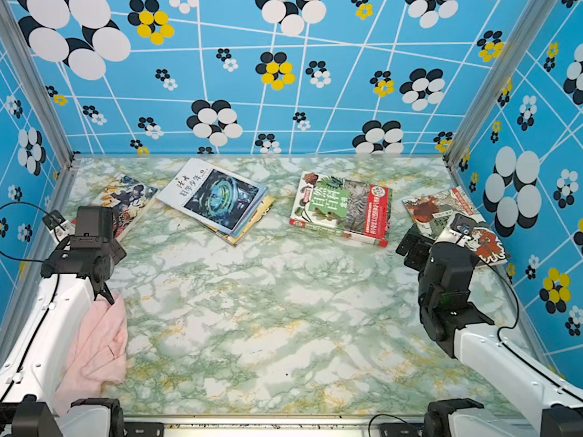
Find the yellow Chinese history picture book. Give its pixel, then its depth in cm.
(233, 239), 102.8 cm
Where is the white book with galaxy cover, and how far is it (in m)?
(224, 201), 1.100 m
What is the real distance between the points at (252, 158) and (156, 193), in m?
0.313
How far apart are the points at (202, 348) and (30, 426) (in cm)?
50.9
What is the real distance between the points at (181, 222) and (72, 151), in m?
0.456
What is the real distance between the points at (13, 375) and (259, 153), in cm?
94.5
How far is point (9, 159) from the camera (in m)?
0.983
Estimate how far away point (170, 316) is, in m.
0.913
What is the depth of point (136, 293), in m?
0.950
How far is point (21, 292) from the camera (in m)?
1.004
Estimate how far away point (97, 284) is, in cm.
59.3
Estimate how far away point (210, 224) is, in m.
1.053
